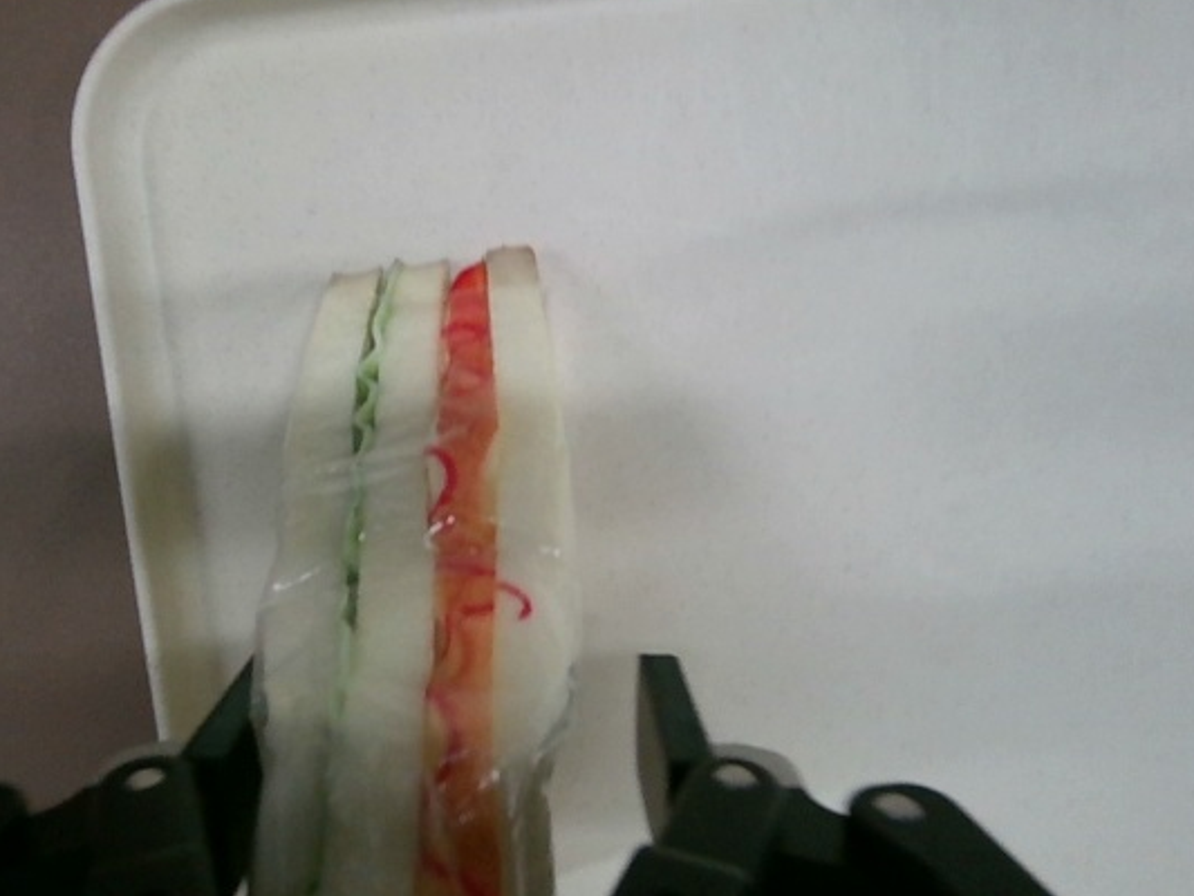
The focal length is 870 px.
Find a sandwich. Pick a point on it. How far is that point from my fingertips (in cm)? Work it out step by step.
Where the fingertips would meet: pixel (470, 686), depth ≈ 16.3 cm
Sandwich: pixel (420, 601), depth ≈ 13.8 cm
Forward = object depth − fingertip depth = 13.8 − 16.3 = -2.5 cm
Right of the fingertips ≈ -0.6 cm
Down from the fingertips ≈ -2.2 cm
Straight-line distance = √(forward² + right² + down²) = √((-2.5)² + (-0.6)² + (-2.2)²) = 3.4 cm
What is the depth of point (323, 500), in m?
0.153
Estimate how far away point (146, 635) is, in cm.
20.0
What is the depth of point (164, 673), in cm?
20.1
